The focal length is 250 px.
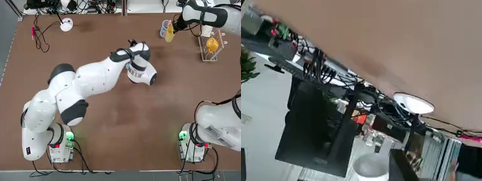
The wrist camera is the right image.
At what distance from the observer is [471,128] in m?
0.94

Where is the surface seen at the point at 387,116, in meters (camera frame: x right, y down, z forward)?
(0.110, 0.114, 1.132)

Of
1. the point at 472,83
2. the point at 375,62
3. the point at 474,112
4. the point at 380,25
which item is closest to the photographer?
the point at 380,25

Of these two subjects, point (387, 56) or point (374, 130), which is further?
point (374, 130)

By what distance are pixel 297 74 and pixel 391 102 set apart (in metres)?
0.49

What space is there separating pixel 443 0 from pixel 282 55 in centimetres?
58.1

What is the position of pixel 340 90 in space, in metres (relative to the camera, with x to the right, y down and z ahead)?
(-0.105, -0.001, 1.216)

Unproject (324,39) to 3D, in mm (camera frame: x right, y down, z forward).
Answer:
(-98, -135, 640)

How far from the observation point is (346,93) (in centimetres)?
120.9

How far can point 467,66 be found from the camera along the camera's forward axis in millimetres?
497

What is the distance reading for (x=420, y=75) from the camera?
0.64 metres

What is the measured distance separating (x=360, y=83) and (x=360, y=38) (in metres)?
0.45

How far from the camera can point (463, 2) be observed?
0.33 m

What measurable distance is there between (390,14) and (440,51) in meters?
0.13

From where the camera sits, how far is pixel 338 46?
0.65 meters

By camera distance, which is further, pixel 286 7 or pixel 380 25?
pixel 286 7

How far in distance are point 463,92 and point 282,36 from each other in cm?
51.4

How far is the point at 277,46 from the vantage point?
763mm

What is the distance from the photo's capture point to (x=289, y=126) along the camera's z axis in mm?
1151

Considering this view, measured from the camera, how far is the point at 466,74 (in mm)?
530

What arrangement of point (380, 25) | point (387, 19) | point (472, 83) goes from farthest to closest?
point (472, 83), point (380, 25), point (387, 19)

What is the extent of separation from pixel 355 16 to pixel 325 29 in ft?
0.43

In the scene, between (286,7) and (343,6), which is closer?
(343,6)
